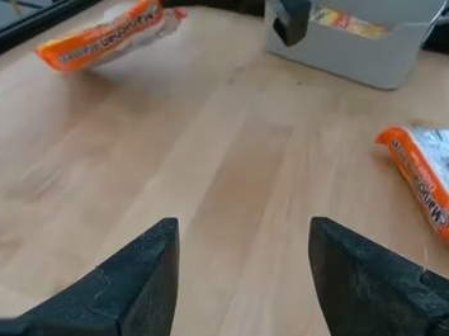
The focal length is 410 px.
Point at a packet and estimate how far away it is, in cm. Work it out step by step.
Pixel: (110, 33)
Edges: (49, 65), (175, 8)
Apparent size = √((175 − 49)² + (65 − 8)²) = 138 px
True size ≈ 13.5 cm
Depth = focal length × true size / apparent size = 410 × 13.5 / 138 = 40.1 cm
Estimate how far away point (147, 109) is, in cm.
40.4
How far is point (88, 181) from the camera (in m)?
0.319
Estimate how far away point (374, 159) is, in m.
0.369
